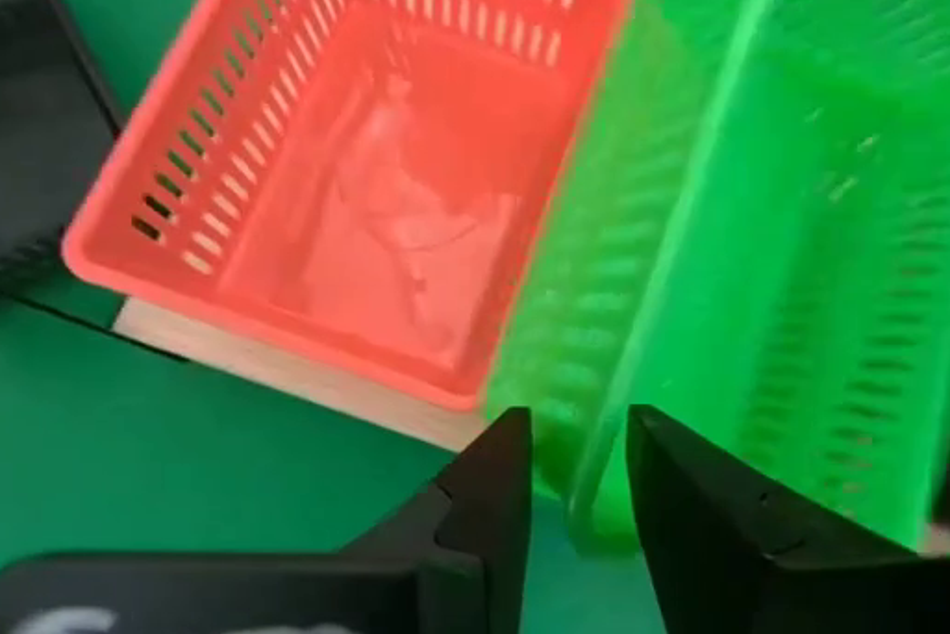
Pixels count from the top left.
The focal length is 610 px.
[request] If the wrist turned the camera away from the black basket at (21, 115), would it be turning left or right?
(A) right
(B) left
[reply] A
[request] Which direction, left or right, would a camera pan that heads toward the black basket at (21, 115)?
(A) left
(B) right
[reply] A
